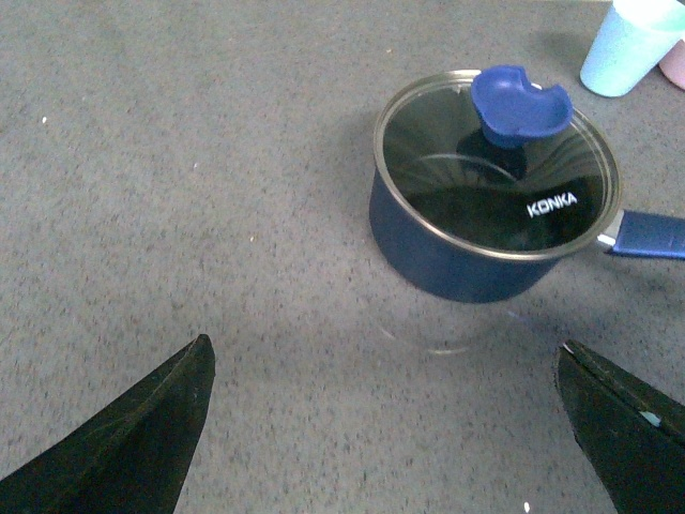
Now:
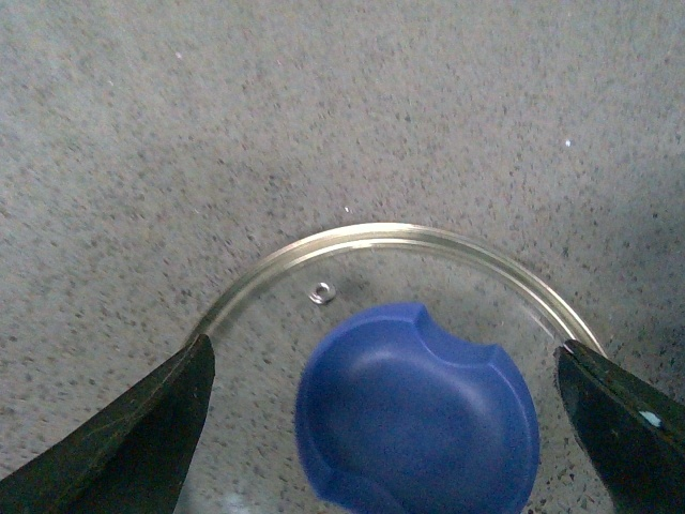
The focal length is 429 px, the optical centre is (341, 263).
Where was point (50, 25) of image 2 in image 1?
out of view
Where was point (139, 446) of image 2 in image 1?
on the gripper
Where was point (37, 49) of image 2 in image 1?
out of view
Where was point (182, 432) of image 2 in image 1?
on the gripper
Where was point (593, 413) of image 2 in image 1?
on the gripper
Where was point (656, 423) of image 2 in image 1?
on the gripper
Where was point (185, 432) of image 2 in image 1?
on the gripper
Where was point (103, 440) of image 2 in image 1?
on the gripper
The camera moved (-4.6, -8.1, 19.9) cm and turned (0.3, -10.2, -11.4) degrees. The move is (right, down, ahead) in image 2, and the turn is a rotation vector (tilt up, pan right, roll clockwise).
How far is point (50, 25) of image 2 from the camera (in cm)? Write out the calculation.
In image 1: out of view, so can't triangulate
Depth ≈ 27.0 cm
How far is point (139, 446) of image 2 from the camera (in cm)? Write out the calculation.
In image 1: it moves with the camera, so can't triangulate
Depth ≈ 7.0 cm
